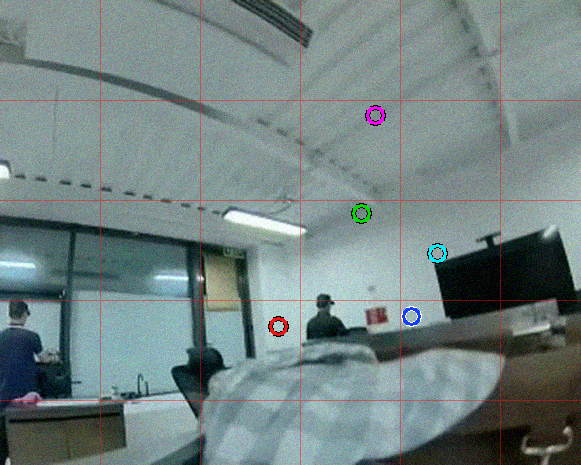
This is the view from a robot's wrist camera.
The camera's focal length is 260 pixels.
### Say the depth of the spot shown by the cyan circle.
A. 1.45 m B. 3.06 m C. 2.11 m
B

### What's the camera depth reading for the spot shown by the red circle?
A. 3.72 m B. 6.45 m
A

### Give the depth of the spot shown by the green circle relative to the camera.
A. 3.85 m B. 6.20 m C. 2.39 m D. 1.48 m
A

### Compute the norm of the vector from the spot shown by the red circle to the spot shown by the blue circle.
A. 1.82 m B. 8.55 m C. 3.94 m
A

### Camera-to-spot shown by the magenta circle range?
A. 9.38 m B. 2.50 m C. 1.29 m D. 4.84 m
B

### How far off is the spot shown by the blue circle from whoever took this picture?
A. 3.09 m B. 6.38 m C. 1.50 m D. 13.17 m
A

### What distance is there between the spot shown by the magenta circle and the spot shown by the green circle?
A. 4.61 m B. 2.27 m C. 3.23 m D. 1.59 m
D

